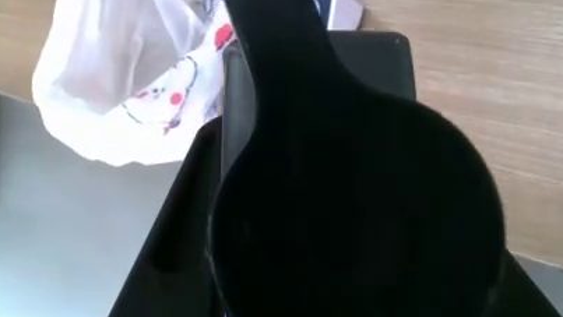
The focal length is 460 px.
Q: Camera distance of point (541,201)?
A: 37.0 cm, roughly.
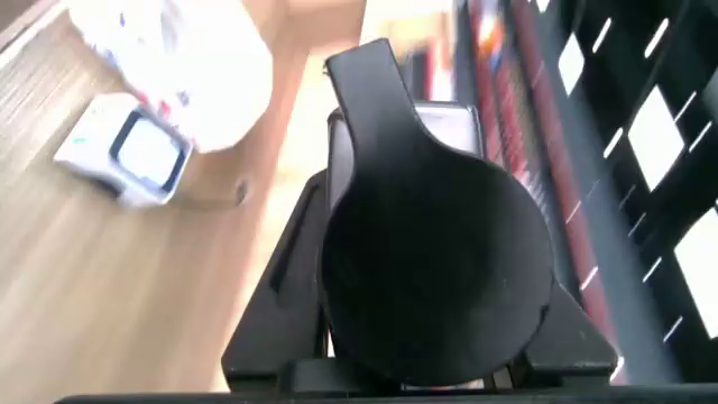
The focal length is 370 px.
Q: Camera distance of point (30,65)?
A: 39.7 cm, roughly.
